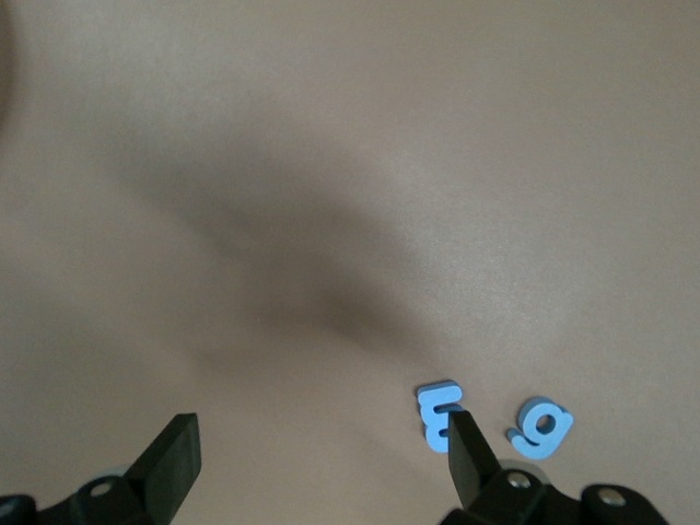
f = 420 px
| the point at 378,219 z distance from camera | 9 inches. |
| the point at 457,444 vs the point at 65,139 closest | The point at 457,444. |
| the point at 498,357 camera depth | 9 inches. |
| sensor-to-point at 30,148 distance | 9 inches. |
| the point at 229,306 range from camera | 9 inches. |
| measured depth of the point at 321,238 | 9 inches. |
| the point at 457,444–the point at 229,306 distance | 6 inches. |
